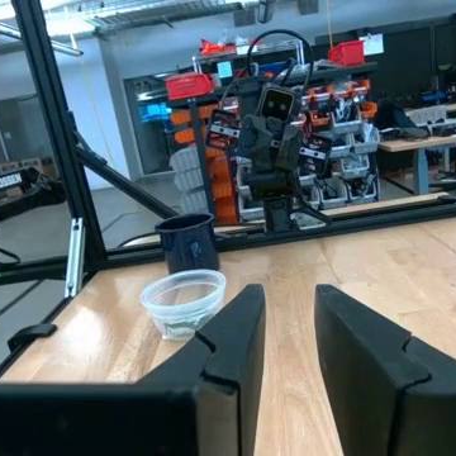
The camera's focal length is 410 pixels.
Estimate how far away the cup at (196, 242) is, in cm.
66.5
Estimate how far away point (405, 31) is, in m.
4.292
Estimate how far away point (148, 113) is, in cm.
542.0
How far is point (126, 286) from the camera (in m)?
0.686
